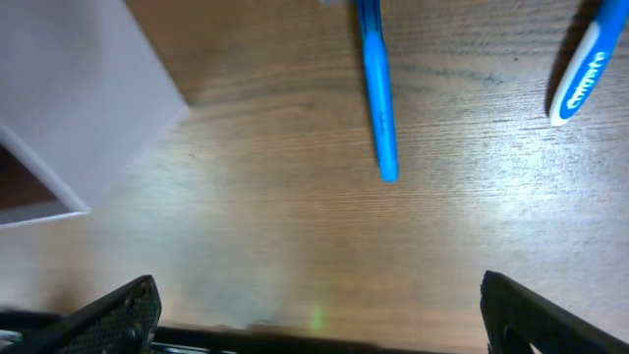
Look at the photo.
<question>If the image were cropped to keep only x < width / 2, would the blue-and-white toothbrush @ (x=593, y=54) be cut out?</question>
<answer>Yes</answer>
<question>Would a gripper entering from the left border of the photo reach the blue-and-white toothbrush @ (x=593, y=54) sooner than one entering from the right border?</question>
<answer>No</answer>
